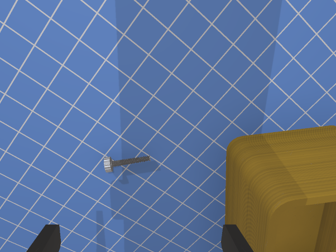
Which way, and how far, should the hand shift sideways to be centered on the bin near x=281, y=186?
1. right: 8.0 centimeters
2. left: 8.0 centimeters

1

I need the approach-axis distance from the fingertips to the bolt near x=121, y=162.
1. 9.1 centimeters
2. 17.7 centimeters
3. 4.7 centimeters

1

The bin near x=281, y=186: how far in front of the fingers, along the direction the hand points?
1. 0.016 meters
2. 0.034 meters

2

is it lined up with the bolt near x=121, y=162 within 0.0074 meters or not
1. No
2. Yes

1

